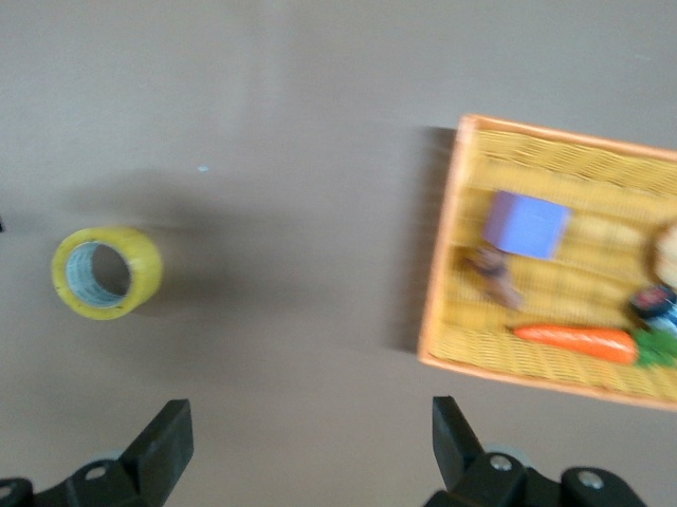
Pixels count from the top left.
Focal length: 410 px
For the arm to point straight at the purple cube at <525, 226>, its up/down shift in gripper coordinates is 6 cm up.
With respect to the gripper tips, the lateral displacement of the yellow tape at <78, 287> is 30 cm to the left.
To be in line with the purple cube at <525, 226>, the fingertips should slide 21 cm to the right.
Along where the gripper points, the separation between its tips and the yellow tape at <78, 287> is 33 cm.
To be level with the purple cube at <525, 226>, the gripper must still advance 29 cm.
